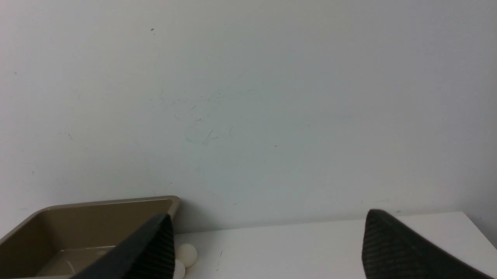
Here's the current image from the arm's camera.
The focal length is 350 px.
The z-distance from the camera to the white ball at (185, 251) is 61.6cm.
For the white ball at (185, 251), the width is 3.9cm.
